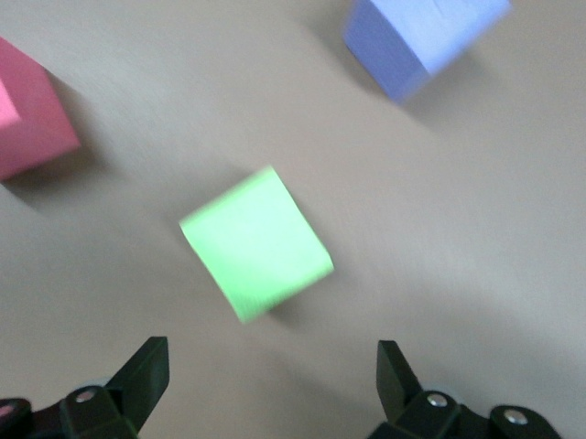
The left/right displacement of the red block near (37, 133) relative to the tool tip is 13.6 cm to the left.
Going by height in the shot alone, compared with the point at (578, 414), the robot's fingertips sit higher.
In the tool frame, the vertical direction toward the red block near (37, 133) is up.
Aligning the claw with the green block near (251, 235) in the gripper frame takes 1.3 cm to the left and 5.4 cm up.
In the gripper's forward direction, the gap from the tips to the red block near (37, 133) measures 4.5 cm.
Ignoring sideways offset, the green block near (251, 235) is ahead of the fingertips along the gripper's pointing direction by 2.5 cm.
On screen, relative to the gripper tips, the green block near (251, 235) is higher.
